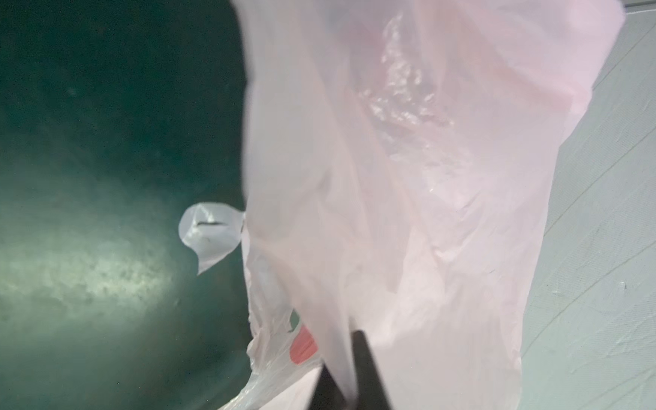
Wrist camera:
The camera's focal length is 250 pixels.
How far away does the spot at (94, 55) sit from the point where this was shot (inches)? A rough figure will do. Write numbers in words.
four inches
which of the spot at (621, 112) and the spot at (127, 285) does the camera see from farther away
the spot at (621, 112)
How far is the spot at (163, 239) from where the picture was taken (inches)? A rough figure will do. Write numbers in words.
five inches
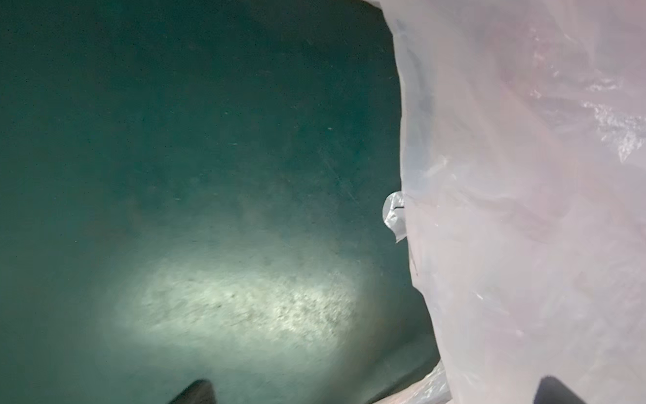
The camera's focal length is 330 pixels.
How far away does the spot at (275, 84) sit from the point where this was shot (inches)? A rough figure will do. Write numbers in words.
eight inches
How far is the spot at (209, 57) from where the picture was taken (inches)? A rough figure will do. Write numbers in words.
eight inches
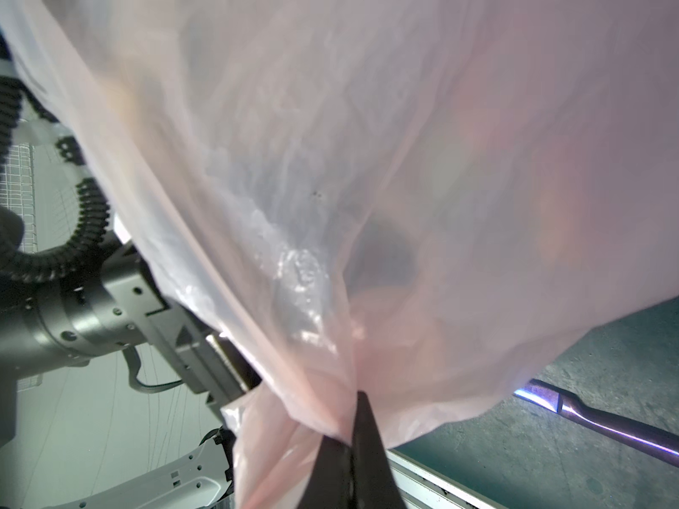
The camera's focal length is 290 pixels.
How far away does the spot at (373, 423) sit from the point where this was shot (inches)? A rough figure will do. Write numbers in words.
three inches
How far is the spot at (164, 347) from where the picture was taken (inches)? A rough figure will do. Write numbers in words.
six inches
